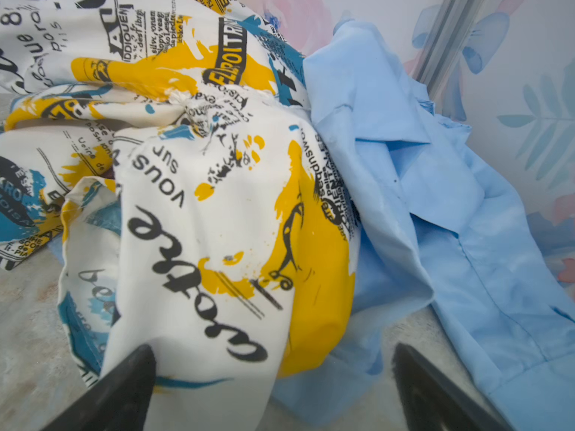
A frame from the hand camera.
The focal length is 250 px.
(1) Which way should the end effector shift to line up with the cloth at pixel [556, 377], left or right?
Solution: right
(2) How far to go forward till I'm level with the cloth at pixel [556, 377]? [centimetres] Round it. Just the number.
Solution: 3
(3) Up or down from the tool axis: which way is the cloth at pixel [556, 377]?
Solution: down
